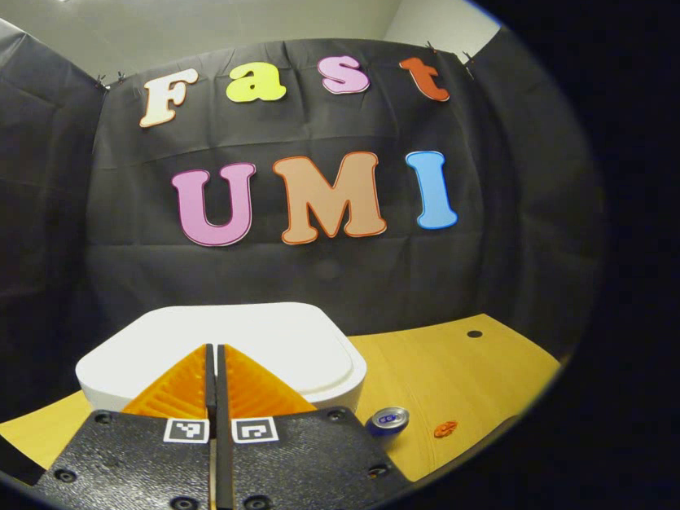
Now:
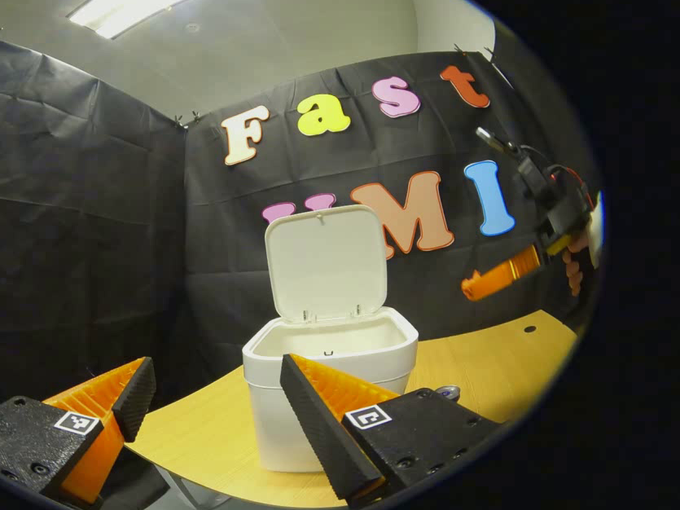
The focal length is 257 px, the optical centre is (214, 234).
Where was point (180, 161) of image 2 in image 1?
[93, 122]
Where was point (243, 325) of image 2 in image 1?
[146, 306]
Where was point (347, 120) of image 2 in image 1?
[282, 90]
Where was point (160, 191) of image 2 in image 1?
[63, 153]
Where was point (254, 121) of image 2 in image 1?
[180, 84]
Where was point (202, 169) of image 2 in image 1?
[115, 130]
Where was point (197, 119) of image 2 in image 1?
[121, 80]
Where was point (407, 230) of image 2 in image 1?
[334, 212]
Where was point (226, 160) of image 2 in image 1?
[141, 122]
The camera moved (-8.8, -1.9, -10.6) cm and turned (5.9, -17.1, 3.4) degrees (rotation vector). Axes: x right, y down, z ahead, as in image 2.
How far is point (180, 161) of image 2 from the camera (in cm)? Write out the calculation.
In image 1: (93, 122)
Lens distortion: too large to triangulate
Estimated depth ≈ 126.3 cm
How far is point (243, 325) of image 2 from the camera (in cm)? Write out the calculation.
In image 1: (146, 306)
Lens distortion: too large to triangulate
Estimated depth ≈ 108.3 cm
